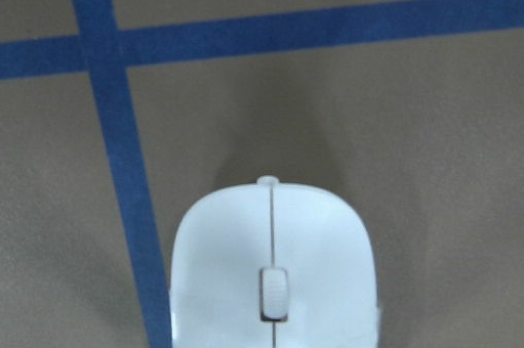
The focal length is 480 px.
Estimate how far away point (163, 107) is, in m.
0.131
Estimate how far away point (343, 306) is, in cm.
12.8
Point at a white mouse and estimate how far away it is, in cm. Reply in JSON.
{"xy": [274, 274], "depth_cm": 12.7}
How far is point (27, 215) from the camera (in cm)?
14.4
